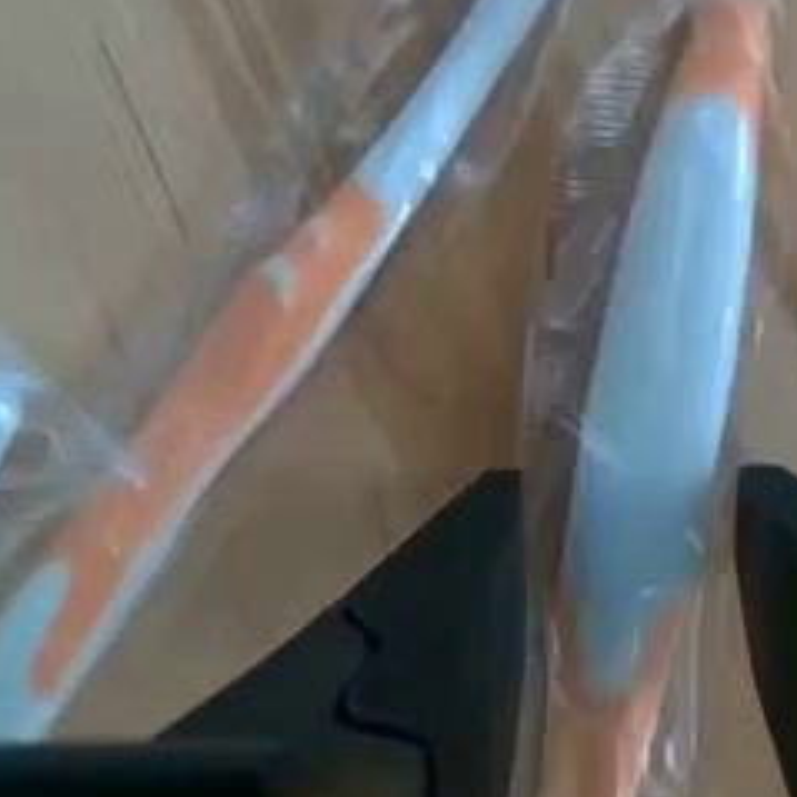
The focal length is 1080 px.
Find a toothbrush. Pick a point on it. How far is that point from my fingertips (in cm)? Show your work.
Where the fingertips would meet: pixel (648, 503), depth ≈ 10.9 cm
Toothbrush: pixel (675, 308), depth ≈ 10.4 cm
Ahead = object depth − fingertip depth = 10.4 − 10.9 = -0.5 cm
Right of the fingertips ≈ 0.2 cm
Down from the fingertips ≈ -2.0 cm
Straight-line distance = √(ahead² + right² + down²) = √((-0.5)² + 0.2² + (-2.0)²) = 2.1 cm
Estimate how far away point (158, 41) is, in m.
0.108
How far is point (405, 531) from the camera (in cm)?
11.6
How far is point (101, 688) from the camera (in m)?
0.118
